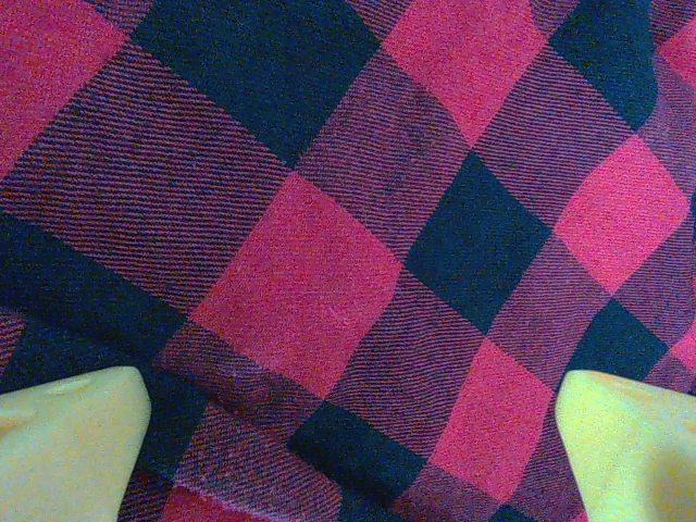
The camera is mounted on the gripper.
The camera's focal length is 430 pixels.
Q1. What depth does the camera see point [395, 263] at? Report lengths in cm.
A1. 11.8

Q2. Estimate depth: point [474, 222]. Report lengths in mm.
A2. 132

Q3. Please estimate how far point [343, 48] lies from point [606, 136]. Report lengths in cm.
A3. 10.0

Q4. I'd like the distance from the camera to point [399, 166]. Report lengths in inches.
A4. 4.7

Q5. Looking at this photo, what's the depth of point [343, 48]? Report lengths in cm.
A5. 10.9

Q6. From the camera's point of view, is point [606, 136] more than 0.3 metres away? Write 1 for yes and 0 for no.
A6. 0

